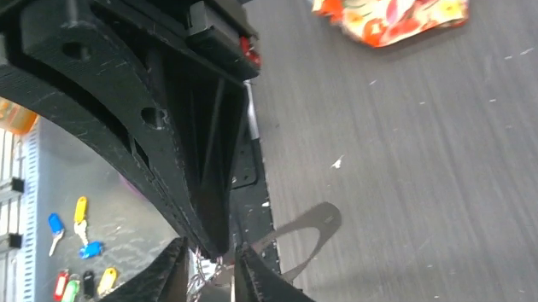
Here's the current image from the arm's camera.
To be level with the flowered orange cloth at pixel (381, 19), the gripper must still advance 38.8 cm.
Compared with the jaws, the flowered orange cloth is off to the right.
